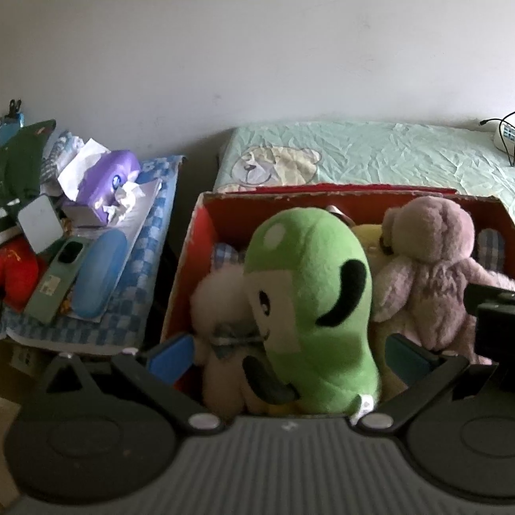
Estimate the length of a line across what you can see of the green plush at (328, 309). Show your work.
True span ~ 6.7 cm
Opposite edges: (253, 316), (370, 306)
Span in pixels = sqrt((370 - 253)**2 + (316 - 306)**2) = 117 px
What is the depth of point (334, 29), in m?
0.411
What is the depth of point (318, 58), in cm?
46.2
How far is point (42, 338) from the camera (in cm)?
32.8
